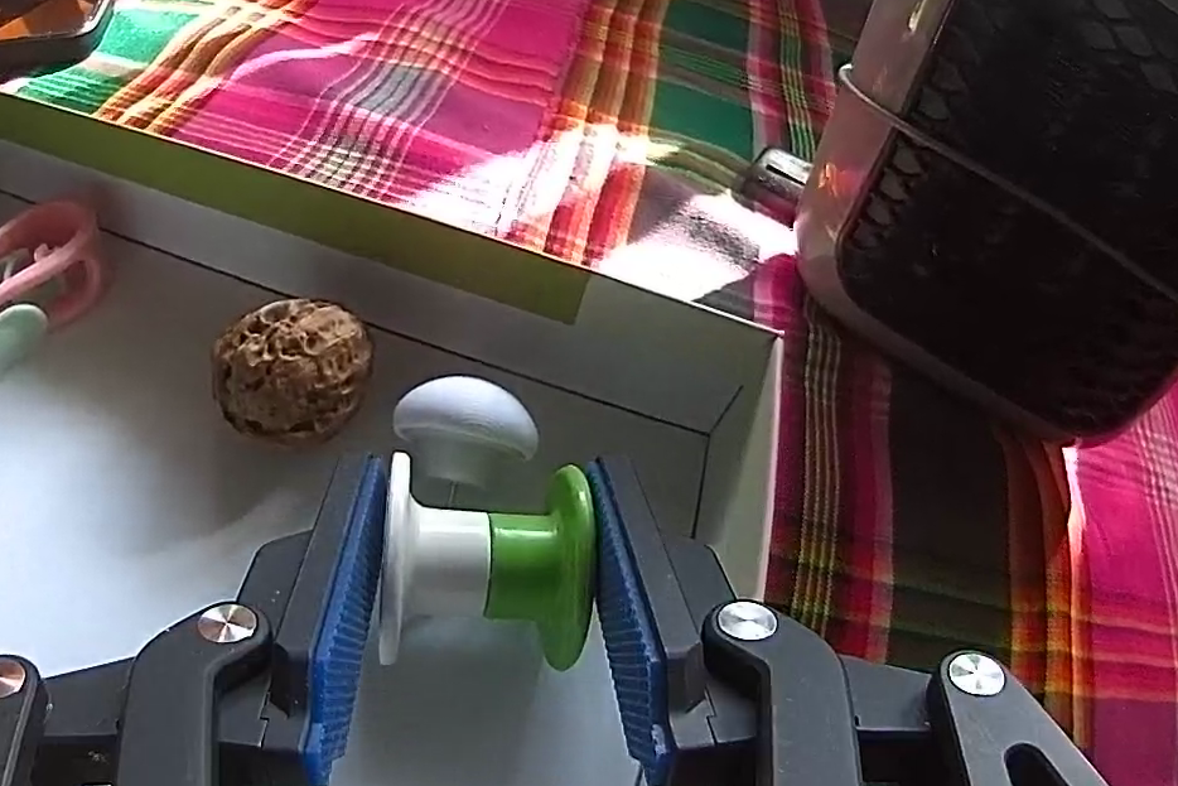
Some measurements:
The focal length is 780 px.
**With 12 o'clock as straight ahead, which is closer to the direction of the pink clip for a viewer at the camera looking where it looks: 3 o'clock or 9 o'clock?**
9 o'clock.

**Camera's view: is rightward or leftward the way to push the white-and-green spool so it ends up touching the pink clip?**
Leftward.

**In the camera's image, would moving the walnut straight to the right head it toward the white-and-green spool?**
Yes.

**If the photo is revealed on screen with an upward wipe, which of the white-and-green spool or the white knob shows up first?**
The white-and-green spool.

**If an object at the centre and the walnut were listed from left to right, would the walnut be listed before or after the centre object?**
Before.

